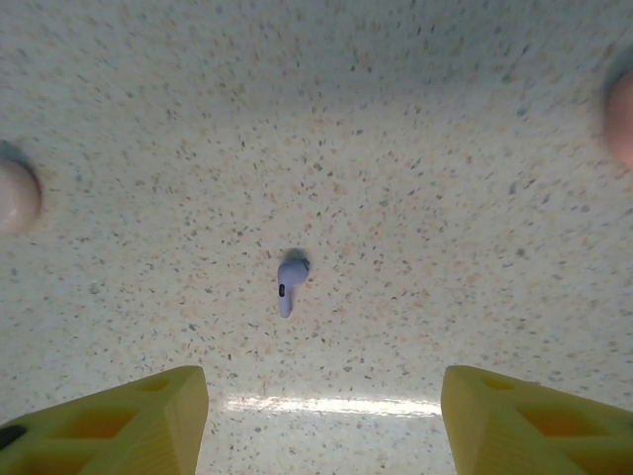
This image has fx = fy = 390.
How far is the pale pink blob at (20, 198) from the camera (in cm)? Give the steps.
Actual size ~ 4.2 cm
Endpoints: (20, 165), (20, 232)
Size in the image = 232 - 165 = 67 px
Distance = focal length * actual size / size in the image = 390 * 4.2 / 67 = 24.4 cm
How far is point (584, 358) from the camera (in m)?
0.191
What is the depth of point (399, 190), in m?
0.201
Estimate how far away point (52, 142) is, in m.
0.243
